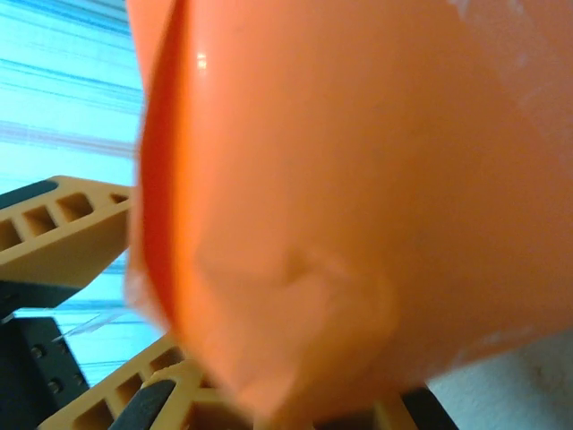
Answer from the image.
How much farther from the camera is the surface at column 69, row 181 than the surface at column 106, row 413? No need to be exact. 1 inch.
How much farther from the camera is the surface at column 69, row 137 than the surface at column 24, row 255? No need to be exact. 20 inches.
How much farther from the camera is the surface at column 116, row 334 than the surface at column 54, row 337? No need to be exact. 20 inches.
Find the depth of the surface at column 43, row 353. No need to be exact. 6 inches.
